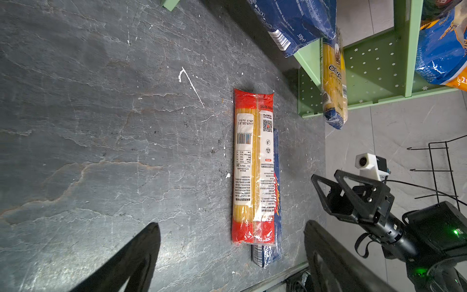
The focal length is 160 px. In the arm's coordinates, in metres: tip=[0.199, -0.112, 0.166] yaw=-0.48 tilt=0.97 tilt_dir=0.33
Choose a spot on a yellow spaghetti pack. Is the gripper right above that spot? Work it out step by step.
Yellow spaghetti pack: pixel (333, 82)
Spot straight below the gripper: (141, 199)
Gap right in the picture ≈ 0.330 m
Gap up in the picture ≈ 0.212 m
Picture right, in the arm's axes = (cos(yaw), sin(yaw)) = (cos(-0.48), sin(-0.48)) = (0.887, -0.462)
Picture up, in the arm's axes = (-sin(yaw), cos(yaw)) = (0.462, 0.887)
Move = gap right · picture right + gap up · picture up = 0.330 · (0.887, -0.462) + 0.212 · (0.462, 0.887) = (0.391, 0.036) m
Goal = tip + move = (0.199, -0.112) + (0.391, 0.036) = (0.590, -0.076) m
Distance to move = √(0.391² + 0.036²) = 0.393 m
Lined up (within 0.02 m)? 0.393 ≥ 0.02, so no
